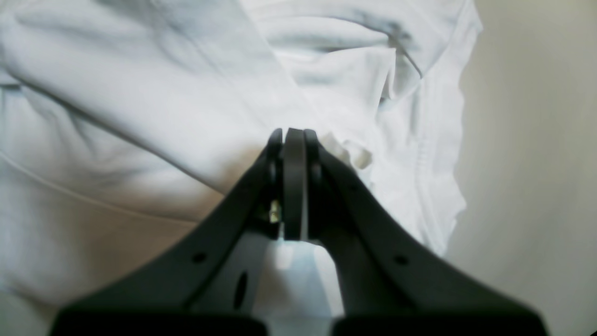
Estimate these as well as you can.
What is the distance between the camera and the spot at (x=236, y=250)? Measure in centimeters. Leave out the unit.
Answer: 6.5
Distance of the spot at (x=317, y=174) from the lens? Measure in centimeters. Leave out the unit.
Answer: 9.4
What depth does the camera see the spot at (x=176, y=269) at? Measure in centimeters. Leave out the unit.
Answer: 5.5
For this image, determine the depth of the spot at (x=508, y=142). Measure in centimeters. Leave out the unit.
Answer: 20.4
